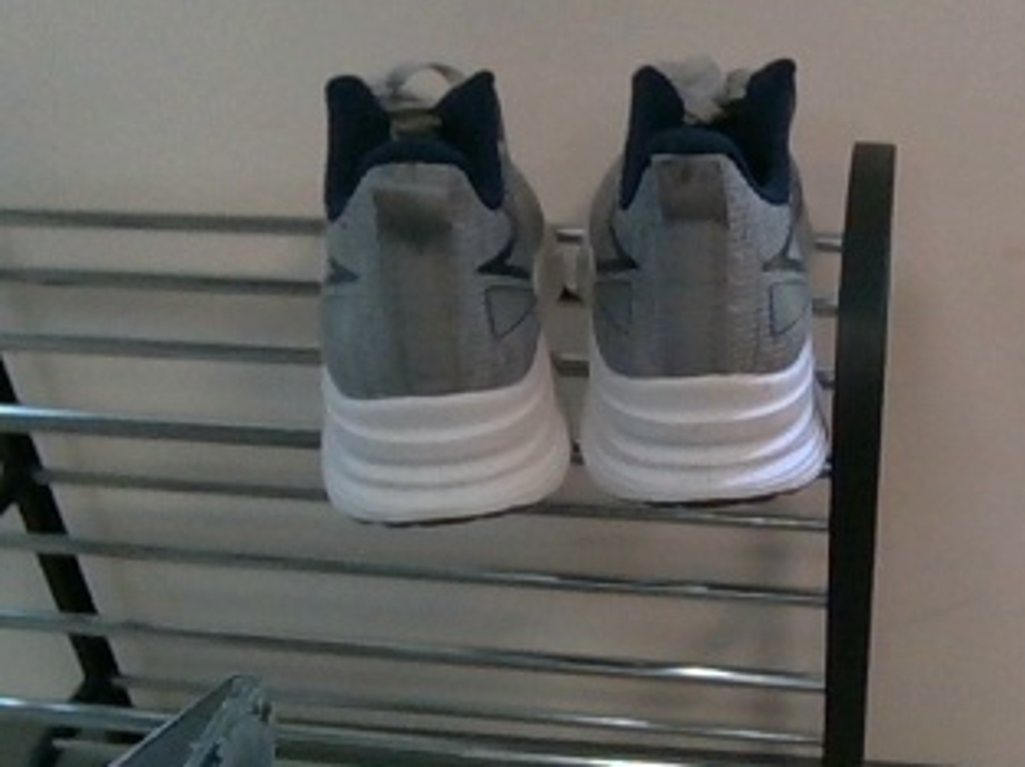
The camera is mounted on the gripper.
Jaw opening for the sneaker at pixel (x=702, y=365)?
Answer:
2.7 in
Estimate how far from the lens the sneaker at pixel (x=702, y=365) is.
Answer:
15.6 in
